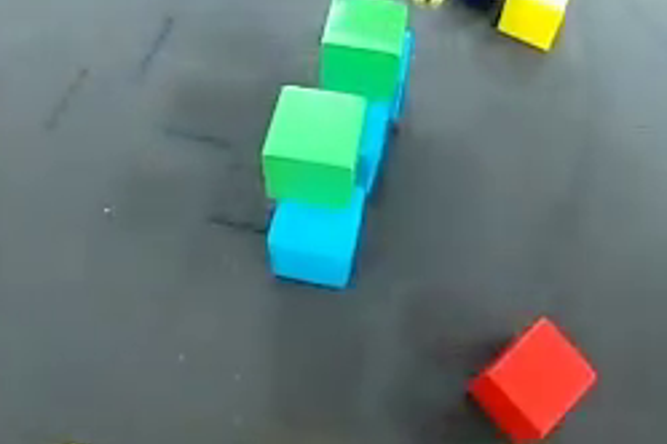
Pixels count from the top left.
1. If you scatter-plot the objects' pixel coordinates on matplotlib's default y-up axes without inverting them, which of the green cube located at (309, 159) or the red cube located at (542, 373) is plotted higher?
The red cube.
2. If the blue cube located at (309, 239) tows the red cube located at (542, 373) behind it, which way is the pair heading in the image, right or left?
Left.
3. If a banner gradually covered the image from the top down, which of the blue cube located at (309, 239) or the red cube located at (542, 373) would be hidden first?
The blue cube.
4. Which side of the frame, left or right, would you cut away to lose the red cube located at (542, 373) while keeping the blue cube located at (309, 239)?
Right.
